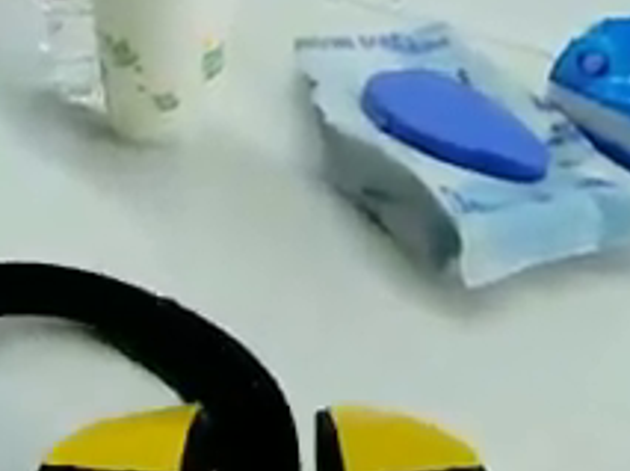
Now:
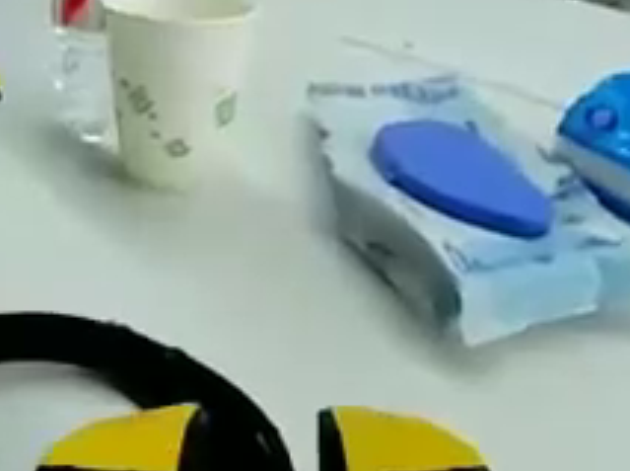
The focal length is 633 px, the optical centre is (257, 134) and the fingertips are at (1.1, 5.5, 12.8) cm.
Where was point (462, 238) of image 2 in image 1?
[457, 181]
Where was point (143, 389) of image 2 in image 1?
[135, 341]
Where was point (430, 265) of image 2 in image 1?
[427, 208]
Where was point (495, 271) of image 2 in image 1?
[493, 211]
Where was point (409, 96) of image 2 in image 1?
[399, 46]
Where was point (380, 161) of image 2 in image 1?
[371, 109]
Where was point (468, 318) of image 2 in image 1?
[468, 259]
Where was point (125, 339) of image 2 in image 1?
[115, 289]
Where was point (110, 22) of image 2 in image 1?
out of view
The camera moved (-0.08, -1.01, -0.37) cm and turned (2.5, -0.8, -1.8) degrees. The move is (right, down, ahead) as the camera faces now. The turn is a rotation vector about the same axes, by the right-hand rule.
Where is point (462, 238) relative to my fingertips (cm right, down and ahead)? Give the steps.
In image 1: (457, 181)
Lens distortion: too large to triangulate
Estimated depth ≈ 22.0 cm
Right of the camera ≈ 7.5 cm
Down from the camera ≈ 3.8 cm
Offset = (right, down, depth) - fingertips = (7.5, 3.8, 22.0) - (1.1, 5.5, 12.8) = (6.4, -1.7, 9.2) cm
Would closing now pinch that exact spot? no
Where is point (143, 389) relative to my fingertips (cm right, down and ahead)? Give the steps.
In image 1: (135, 341)
Lens distortion: too large to triangulate
Estimated depth ≈ 17.3 cm
Right of the camera ≈ -3.3 cm
Down from the camera ≈ 7.5 cm
Offset = (right, down, depth) - fingertips = (-3.3, 7.5, 17.3) - (1.1, 5.5, 12.8) = (-4.4, 2.0, 4.5) cm
Would closing now pinch that exact spot? no
